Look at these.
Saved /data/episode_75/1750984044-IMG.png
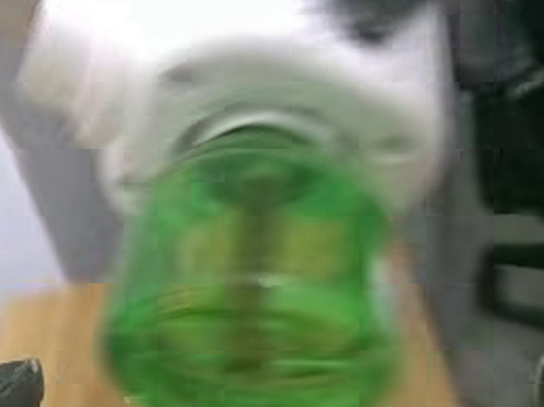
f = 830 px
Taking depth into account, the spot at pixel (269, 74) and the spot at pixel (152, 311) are 39 mm apart.
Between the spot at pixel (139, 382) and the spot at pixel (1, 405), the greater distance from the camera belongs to the spot at pixel (139, 382).
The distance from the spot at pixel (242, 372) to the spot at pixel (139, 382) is 14 mm.
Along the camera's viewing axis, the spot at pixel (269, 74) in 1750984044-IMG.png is 120 mm out.
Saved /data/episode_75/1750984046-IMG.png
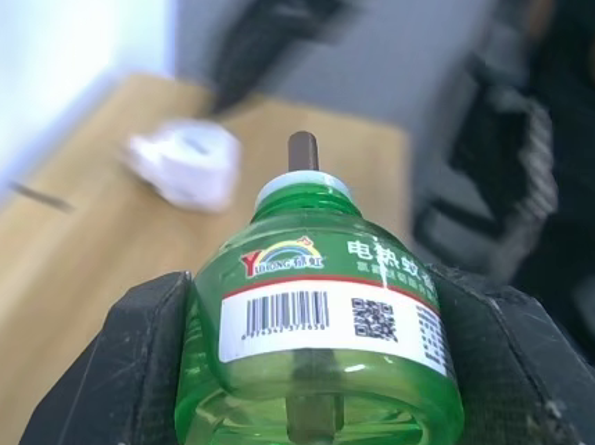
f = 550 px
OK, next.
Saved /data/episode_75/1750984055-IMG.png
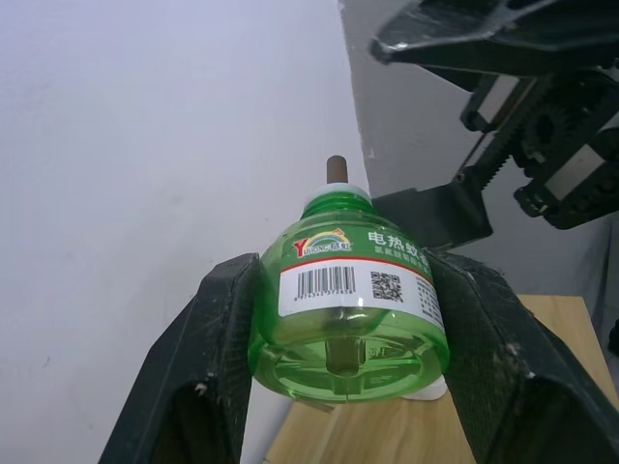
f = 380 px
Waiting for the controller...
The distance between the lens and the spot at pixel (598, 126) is 108 mm.
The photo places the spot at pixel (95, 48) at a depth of 243 mm.
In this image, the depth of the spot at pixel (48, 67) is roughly 217 mm.
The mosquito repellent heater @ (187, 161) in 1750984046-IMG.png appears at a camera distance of 386 mm.
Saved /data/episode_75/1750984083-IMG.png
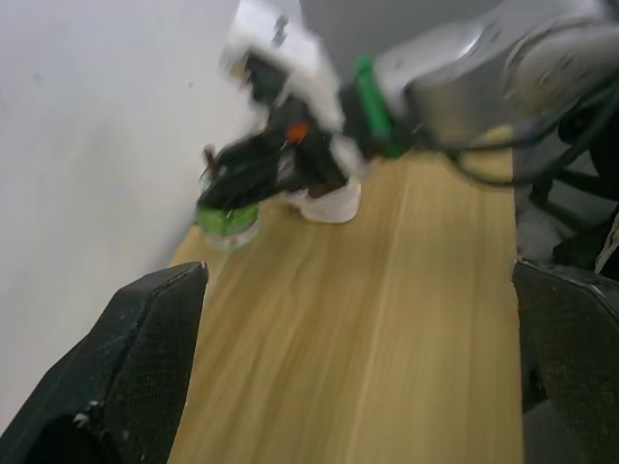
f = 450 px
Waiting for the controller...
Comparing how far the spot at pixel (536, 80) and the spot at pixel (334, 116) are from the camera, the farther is the spot at pixel (334, 116).
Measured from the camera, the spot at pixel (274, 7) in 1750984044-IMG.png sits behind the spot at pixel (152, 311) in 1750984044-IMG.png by 20 mm.
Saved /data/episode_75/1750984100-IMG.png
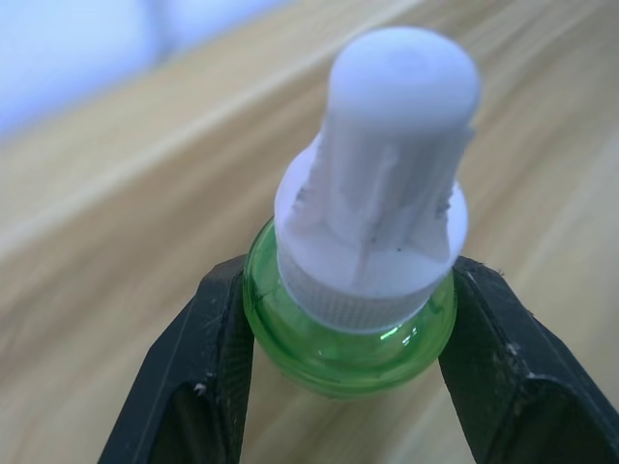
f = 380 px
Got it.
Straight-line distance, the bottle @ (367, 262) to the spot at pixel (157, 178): 125 mm.
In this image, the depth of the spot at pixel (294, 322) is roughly 69 mm.
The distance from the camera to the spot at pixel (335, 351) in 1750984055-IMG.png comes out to 73 mm.
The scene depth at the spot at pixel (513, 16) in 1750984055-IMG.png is 80 mm.
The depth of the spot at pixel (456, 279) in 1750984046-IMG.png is 83 mm.
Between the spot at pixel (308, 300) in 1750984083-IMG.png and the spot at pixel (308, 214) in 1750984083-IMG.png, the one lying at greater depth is the spot at pixel (308, 214) in 1750984083-IMG.png.
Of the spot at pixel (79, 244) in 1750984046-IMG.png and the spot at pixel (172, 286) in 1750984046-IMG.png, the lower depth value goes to the spot at pixel (172, 286) in 1750984046-IMG.png.
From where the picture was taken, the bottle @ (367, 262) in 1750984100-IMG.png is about 56 mm away.
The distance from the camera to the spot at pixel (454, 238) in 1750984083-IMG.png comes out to 373 mm.
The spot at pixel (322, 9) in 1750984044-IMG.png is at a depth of 122 mm.
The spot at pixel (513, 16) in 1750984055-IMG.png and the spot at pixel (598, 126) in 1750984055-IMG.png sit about 50 mm from each other.
